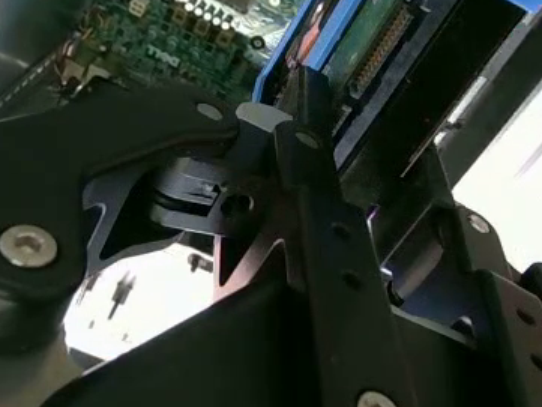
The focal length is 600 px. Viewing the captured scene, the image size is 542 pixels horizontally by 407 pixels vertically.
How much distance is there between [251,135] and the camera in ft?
0.397

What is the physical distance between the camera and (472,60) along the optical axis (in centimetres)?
12.5

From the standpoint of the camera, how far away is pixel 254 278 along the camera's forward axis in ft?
0.329

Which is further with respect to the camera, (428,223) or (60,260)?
(428,223)

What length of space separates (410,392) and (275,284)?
25 mm

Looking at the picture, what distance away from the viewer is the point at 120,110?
10.0cm

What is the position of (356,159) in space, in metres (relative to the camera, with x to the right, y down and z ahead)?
(0.021, -0.010, 0.140)

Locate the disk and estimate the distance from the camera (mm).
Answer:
[407,6], 126 mm

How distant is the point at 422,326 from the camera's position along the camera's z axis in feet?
0.296

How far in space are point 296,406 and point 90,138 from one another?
0.162 feet

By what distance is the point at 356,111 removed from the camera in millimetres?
137

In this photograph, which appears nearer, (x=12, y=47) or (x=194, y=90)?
(x=194, y=90)

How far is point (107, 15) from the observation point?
0.452 metres

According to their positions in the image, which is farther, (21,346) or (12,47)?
(12,47)

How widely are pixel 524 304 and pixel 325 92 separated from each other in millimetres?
73

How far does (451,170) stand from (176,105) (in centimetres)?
23.4

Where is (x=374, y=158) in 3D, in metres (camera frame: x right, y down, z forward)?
(0.025, -0.011, 0.140)

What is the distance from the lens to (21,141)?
0.084 m
